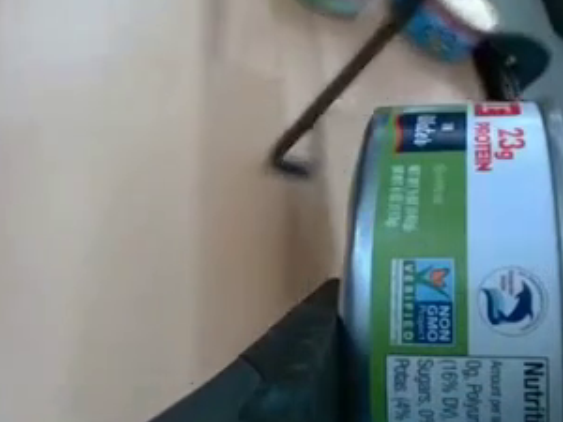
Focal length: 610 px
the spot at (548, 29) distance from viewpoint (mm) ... 2886
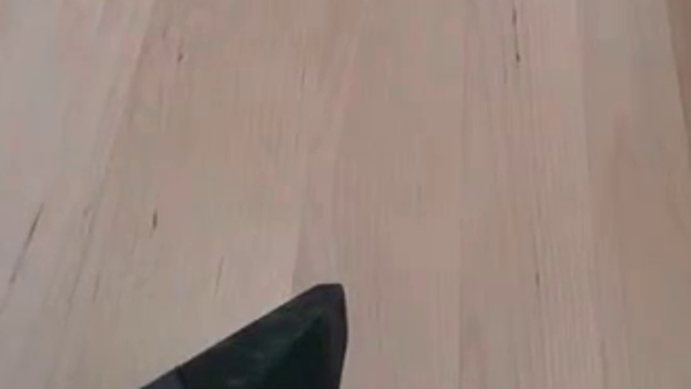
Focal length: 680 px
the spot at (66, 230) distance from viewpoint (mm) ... 161
